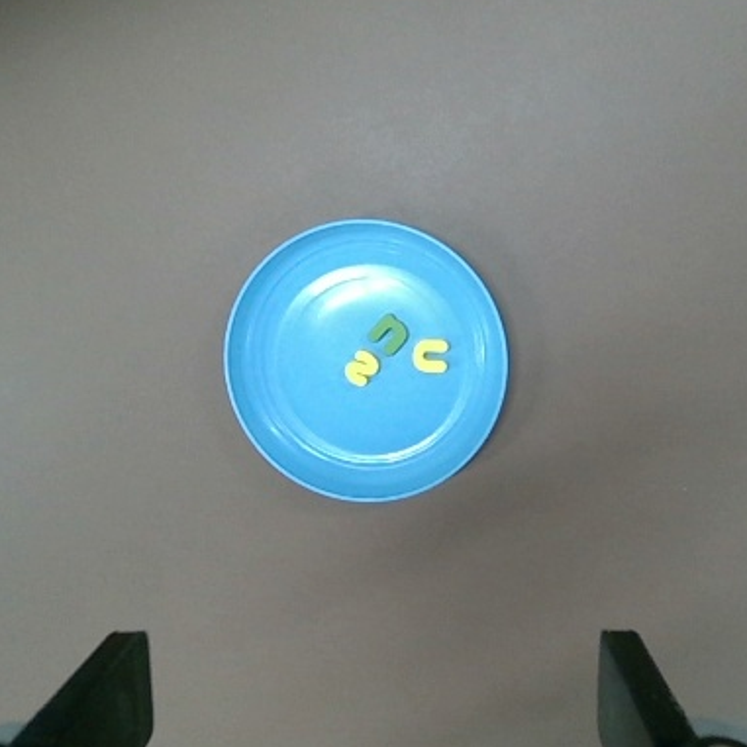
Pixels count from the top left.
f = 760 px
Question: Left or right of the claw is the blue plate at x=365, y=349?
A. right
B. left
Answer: B. left

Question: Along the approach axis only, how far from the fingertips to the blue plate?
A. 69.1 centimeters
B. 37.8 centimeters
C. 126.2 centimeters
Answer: B. 37.8 centimeters

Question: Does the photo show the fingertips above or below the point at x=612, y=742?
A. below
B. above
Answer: B. above

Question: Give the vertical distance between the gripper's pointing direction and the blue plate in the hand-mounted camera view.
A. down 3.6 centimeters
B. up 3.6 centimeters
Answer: B. up 3.6 centimeters

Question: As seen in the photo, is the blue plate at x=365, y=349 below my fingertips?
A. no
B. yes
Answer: A. no

